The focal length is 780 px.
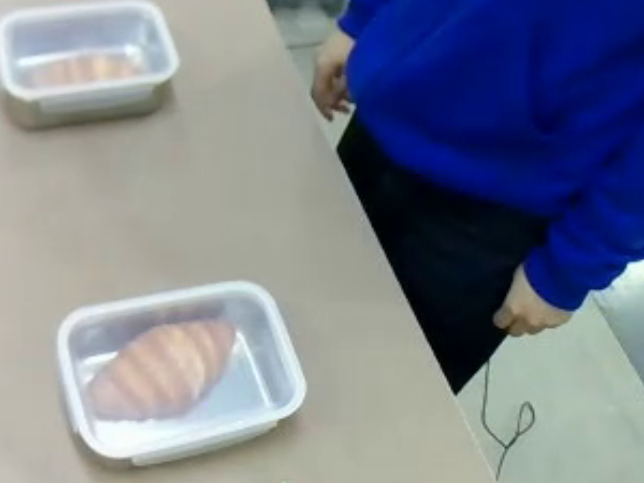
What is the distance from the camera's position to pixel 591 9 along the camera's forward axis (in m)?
0.57

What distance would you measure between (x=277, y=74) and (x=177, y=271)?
314 millimetres

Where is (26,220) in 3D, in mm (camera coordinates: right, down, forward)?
(-290, -22, 728)

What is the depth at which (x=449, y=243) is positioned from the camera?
81.9 centimetres

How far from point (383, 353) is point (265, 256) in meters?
0.15

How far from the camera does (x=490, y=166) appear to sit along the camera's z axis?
0.72 metres

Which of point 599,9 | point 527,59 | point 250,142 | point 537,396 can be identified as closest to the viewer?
point 599,9

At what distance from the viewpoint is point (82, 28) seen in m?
0.85

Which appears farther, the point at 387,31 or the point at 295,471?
the point at 387,31

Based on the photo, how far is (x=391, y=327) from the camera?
0.77m

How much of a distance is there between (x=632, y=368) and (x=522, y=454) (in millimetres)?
472

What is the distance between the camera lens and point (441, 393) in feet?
2.42

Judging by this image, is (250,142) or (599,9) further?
(250,142)

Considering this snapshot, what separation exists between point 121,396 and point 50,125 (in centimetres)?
31.4

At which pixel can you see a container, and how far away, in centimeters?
(179, 370), 66.5 centimeters

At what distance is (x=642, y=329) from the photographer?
2.08 m

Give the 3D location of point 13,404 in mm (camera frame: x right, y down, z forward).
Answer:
(-267, 134, 623)

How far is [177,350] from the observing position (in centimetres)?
68.1
